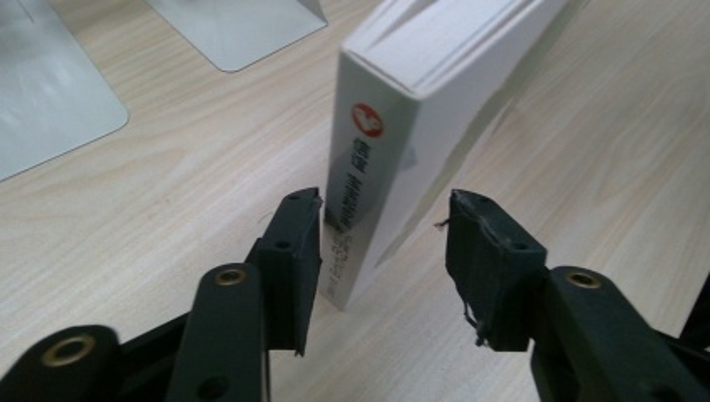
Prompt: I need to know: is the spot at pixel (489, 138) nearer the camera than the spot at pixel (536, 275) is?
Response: nope

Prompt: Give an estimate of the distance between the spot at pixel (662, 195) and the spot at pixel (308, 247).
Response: approximately 24.3 centimetres

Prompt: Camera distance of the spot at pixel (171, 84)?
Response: approximately 21.5 centimetres

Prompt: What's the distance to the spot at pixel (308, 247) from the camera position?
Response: approximately 8.3 centimetres

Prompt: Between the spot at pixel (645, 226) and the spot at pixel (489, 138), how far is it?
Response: approximately 10.2 centimetres

